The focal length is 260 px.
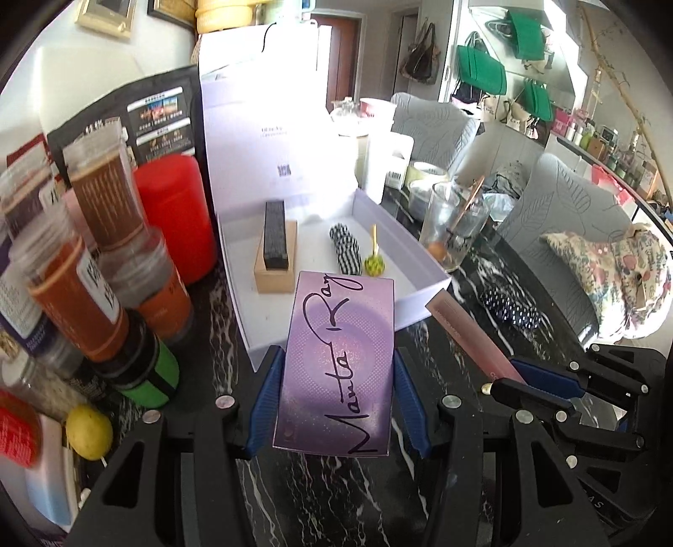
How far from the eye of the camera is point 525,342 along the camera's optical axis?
0.28 m

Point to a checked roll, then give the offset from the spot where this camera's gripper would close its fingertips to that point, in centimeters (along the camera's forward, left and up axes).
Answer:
(345, 248), offset (20.0, -1.3, 8.1)

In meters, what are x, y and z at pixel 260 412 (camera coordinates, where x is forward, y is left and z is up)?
(0.078, 0.025, -0.044)

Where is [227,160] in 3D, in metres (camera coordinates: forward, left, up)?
(0.331, 0.161, 0.186)

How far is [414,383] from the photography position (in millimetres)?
88

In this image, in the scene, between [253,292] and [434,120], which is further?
[434,120]

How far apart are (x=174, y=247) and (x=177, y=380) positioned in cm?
14.5

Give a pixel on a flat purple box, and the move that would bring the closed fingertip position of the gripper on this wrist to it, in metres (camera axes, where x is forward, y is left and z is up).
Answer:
(340, 361), offset (-0.019, -0.003, 0.001)

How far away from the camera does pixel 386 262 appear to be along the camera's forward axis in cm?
35.6

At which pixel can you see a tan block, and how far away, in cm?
(276,274), 27.7 cm

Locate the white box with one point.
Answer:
[420,303]

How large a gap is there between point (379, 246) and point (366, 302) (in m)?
0.27

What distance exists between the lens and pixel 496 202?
1.56 m

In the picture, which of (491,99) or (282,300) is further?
(491,99)

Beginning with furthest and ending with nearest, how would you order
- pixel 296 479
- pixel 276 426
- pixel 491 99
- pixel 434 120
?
pixel 491 99 → pixel 434 120 → pixel 296 479 → pixel 276 426

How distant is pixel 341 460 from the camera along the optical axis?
185 mm

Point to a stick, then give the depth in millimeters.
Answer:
[374, 262], 317 millimeters

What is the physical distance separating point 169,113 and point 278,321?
32.7 centimetres

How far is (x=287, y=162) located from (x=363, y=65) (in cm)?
360.9

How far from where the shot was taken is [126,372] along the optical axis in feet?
0.48

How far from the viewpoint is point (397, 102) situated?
30.12 inches

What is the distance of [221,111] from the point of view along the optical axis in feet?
1.12

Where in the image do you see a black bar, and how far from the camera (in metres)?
(276,235), 0.285 metres
